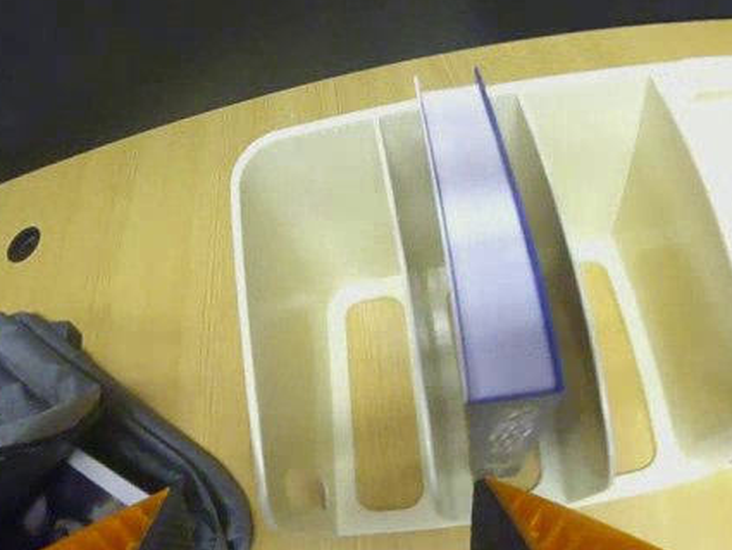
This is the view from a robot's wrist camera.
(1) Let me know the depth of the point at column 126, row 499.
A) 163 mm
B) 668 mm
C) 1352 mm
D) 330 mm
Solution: D)
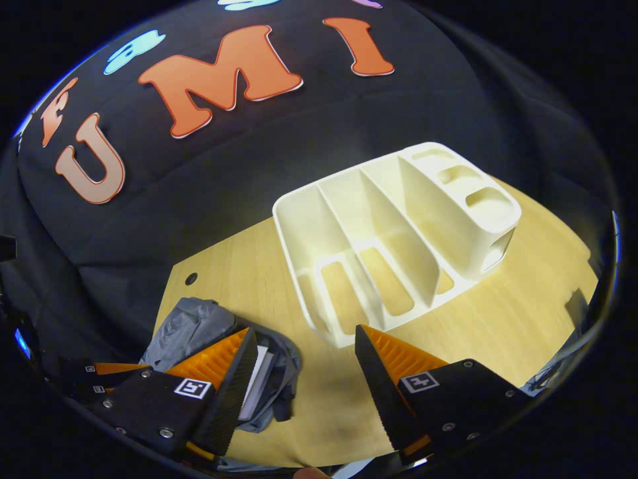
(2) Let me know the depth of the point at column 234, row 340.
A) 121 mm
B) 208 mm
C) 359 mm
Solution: A)
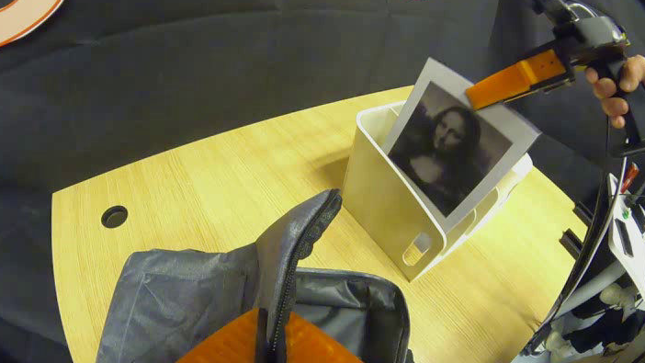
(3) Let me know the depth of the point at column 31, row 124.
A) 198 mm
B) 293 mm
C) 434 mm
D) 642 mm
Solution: B)
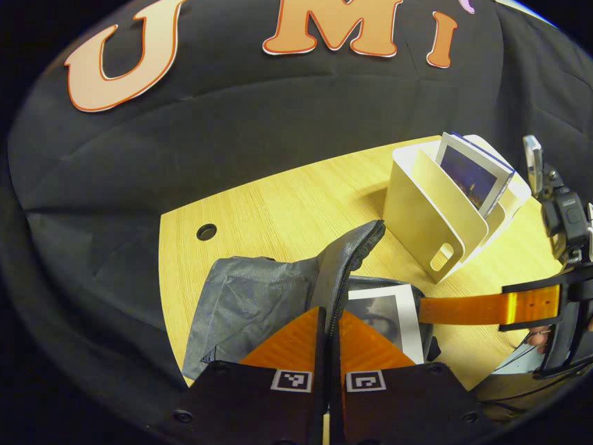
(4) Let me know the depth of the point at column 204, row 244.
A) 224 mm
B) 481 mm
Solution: B)
